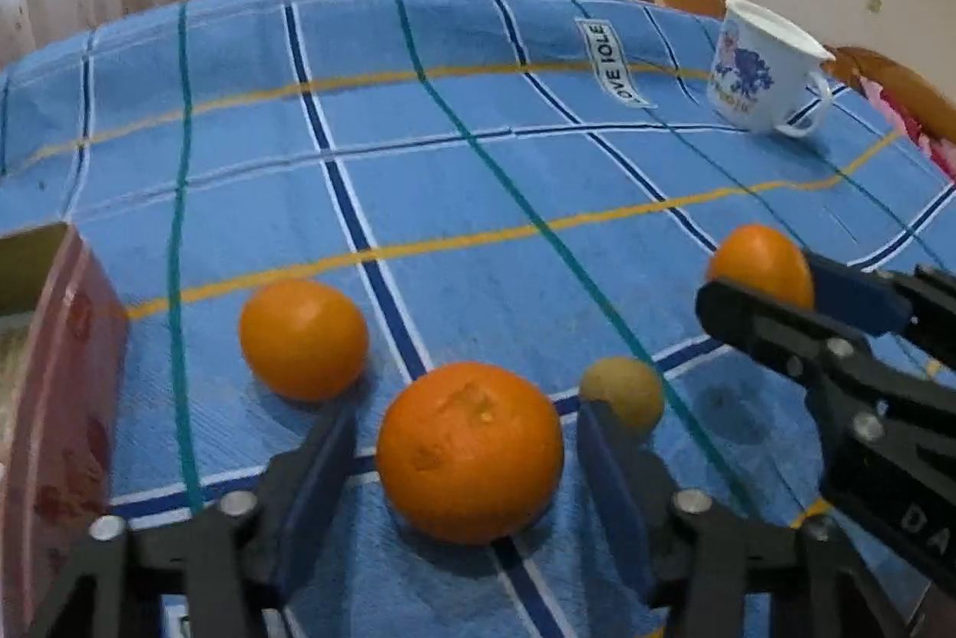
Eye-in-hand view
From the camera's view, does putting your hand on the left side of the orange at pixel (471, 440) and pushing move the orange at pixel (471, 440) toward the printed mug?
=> yes
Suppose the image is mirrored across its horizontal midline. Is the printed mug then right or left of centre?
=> right
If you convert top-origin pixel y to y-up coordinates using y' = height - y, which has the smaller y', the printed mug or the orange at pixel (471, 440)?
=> the orange
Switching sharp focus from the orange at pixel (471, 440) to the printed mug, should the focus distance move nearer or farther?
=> farther
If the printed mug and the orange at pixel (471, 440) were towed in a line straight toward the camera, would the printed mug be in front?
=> no
